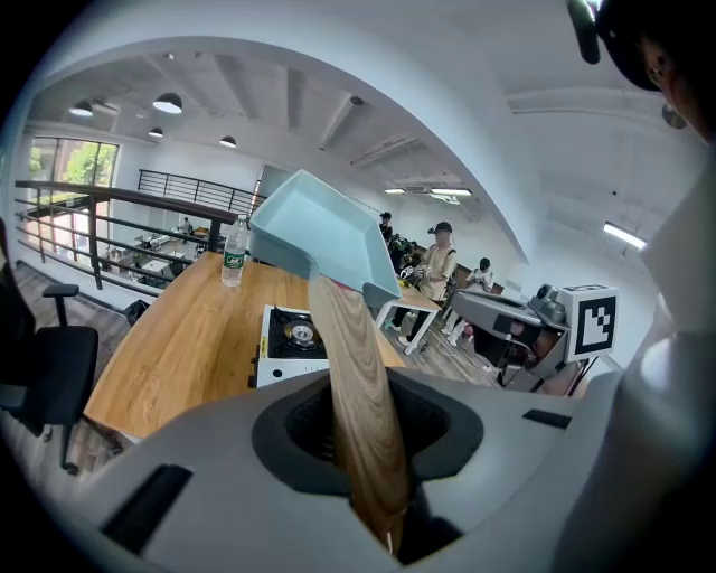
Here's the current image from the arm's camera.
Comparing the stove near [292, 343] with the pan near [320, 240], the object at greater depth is the stove.
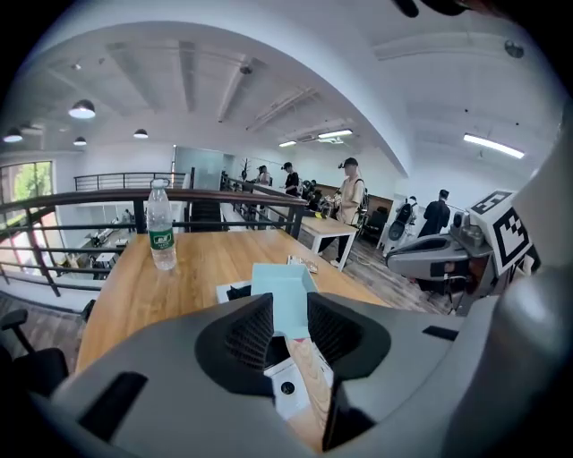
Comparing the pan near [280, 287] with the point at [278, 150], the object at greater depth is the point at [278, 150].
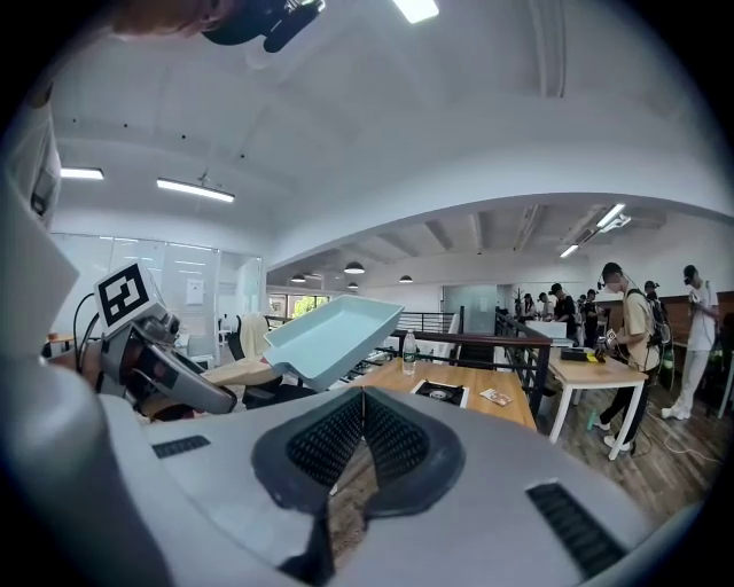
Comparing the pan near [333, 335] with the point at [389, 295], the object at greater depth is the point at [389, 295].
